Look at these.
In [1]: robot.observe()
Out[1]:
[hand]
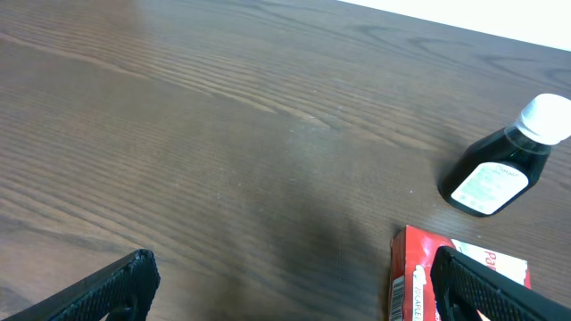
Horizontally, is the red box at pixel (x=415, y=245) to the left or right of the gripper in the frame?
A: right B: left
A
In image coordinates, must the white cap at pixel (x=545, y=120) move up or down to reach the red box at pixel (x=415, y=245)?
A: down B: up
A
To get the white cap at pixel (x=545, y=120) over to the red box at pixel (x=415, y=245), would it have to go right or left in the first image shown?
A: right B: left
B
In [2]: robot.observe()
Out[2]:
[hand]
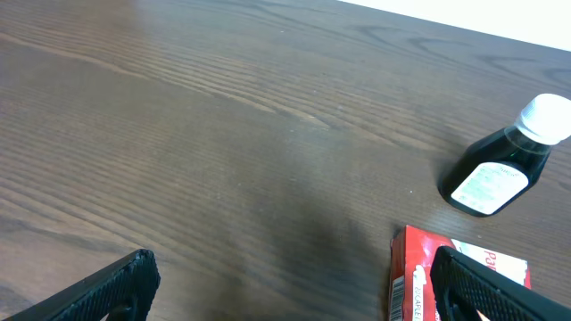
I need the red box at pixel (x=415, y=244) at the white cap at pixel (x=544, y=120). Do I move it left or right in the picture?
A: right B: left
A
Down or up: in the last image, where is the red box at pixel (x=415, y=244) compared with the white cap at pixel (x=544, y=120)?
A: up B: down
B
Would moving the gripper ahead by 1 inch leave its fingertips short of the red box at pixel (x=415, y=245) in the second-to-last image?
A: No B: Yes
B
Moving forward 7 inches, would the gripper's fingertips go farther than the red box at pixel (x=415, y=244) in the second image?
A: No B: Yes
B
